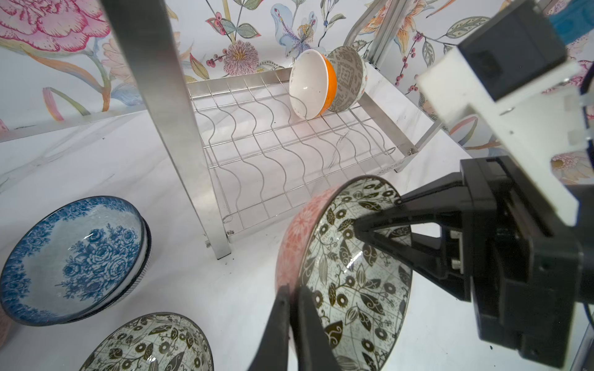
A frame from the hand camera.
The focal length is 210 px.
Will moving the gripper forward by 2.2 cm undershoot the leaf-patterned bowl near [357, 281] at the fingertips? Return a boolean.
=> True
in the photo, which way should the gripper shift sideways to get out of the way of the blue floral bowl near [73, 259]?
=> right
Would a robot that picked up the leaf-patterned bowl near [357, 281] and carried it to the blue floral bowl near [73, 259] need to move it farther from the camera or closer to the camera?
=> farther
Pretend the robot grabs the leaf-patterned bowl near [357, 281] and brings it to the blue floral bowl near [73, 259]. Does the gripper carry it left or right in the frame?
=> left
